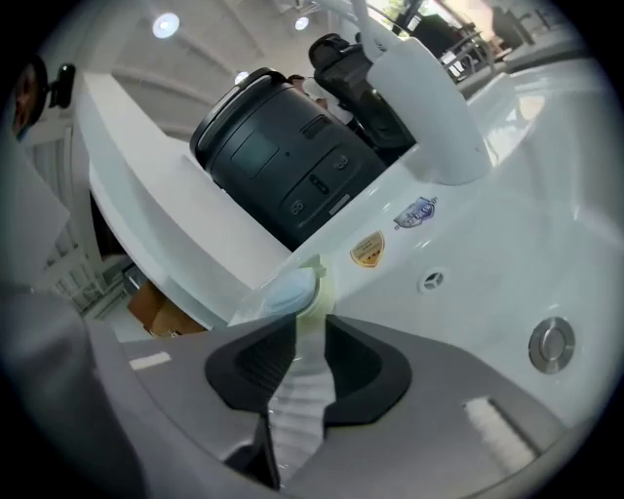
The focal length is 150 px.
From the camera, how far is the point at (303, 160), in m?
Answer:
Somewhere near 0.467 meters.
How far off is the point at (261, 202) from whoever took this picture, in m?
Answer:
Depth: 0.509 meters.
How much distance separates the camera from the point at (428, 292), in m?
Answer:
Roughly 0.100 meters from the viewpoint.
How far would I have to move to get from the point at (261, 202) to the point at (179, 275) in a straight line, in m?
Answer:
I get 0.353 meters.
Which is nearer in depth, the point at (226, 121) or the point at (179, 275)?
Answer:
Pretty sure it's the point at (179, 275).
